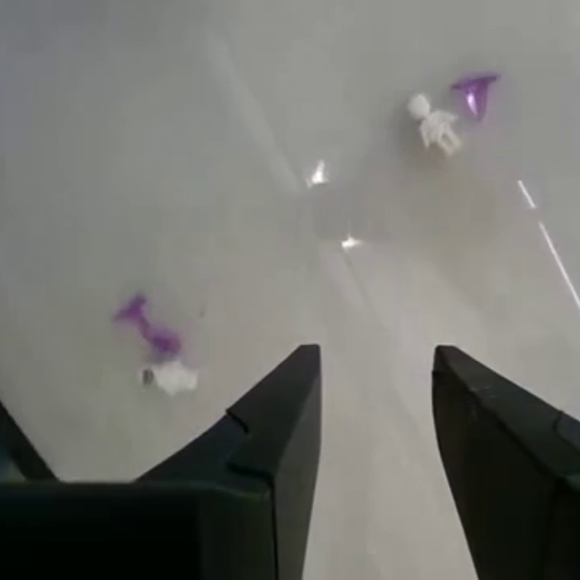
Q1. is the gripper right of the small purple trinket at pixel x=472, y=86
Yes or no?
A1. No

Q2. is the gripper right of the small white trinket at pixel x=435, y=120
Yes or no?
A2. No

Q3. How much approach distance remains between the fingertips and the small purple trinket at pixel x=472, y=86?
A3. 19.0 centimetres

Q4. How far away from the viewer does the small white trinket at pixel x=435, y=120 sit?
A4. 26.7 centimetres

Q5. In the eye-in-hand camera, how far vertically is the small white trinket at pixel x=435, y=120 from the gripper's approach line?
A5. Up by 4.2 centimetres

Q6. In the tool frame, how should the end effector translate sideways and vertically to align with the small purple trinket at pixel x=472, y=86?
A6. Right by 5.7 centimetres, then up by 5.8 centimetres

